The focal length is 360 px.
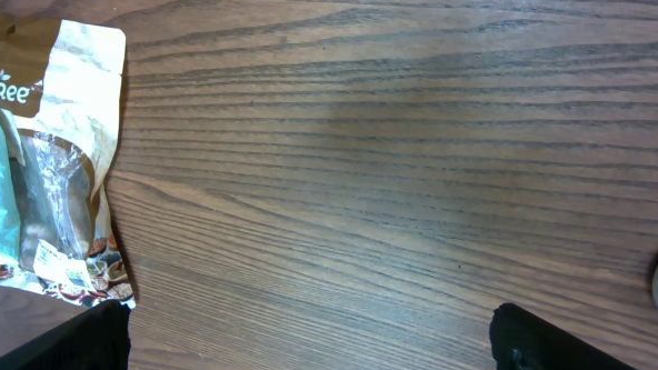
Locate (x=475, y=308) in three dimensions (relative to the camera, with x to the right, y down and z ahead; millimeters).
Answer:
(91, 77, 225)

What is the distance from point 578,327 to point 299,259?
0.17 m

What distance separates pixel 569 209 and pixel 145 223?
0.925ft

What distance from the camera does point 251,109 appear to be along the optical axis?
0.715 feet

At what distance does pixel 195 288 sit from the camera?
28.4 cm

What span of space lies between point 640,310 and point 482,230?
93 millimetres

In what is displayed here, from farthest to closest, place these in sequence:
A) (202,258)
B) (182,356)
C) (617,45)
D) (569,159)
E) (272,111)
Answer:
(182,356)
(202,258)
(272,111)
(569,159)
(617,45)

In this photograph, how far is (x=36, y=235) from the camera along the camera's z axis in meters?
0.27

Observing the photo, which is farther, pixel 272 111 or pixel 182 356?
pixel 182 356

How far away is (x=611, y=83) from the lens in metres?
0.17

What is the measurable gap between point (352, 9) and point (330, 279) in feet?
0.55

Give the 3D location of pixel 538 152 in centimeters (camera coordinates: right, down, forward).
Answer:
(10.7, -1.6, 18.5)

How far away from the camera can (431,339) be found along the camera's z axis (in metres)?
0.24

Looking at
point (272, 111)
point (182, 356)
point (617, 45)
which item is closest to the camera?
point (617, 45)

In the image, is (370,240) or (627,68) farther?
(370,240)

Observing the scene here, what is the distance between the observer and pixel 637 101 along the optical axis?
6.58 inches

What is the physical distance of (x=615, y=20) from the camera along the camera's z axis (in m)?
0.16

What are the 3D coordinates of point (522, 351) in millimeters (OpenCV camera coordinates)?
(43, 37, 81)

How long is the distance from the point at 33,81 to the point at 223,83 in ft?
0.39

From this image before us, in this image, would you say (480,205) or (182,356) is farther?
(182,356)

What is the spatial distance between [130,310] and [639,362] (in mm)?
372

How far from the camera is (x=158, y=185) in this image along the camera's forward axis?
0.846 feet

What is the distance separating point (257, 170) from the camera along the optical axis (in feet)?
0.76
